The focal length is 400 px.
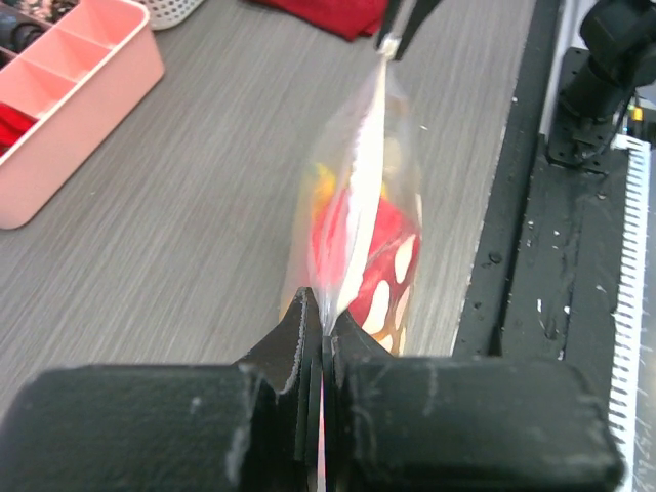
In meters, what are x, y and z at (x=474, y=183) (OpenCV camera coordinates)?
(0.169, -0.075, 0.468)

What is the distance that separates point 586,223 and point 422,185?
184 millimetres

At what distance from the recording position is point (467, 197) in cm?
46.0

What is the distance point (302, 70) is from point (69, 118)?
28.9 centimetres

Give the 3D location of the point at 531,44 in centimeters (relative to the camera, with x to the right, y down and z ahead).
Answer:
(29.0, -29.1, 56.9)

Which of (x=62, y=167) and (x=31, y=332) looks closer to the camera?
(x=31, y=332)

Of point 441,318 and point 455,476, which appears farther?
point 441,318

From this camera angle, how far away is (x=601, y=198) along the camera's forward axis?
45.2 centimetres

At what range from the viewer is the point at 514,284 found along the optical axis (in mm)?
417

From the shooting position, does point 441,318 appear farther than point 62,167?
No

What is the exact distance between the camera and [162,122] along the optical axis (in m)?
0.51

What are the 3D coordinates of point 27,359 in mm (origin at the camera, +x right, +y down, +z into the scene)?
(-296, 109, 390)

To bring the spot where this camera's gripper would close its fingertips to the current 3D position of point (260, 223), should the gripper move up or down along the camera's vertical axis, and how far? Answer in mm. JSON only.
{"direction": "up", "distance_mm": 45}

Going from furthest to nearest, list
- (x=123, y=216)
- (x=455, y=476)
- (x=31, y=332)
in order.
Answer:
(x=123, y=216) > (x=31, y=332) > (x=455, y=476)

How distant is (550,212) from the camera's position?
0.45 metres

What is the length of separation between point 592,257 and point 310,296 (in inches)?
16.09

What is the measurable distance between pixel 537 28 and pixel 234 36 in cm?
44.3

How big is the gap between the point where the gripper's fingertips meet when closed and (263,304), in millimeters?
271

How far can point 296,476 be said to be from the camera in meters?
0.07

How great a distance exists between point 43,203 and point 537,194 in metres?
0.57

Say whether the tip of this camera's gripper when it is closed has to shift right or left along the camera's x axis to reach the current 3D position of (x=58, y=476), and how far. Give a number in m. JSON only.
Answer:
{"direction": "left", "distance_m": 0.016}

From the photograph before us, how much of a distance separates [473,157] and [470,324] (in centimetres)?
20.4

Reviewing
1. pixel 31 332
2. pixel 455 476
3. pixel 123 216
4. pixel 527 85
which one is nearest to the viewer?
pixel 455 476

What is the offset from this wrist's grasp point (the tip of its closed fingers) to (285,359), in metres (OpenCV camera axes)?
(-0.006, 0.005, -0.066)

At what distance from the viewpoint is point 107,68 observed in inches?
17.58

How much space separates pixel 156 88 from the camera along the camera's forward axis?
1.753ft

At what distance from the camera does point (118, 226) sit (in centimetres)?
44.9
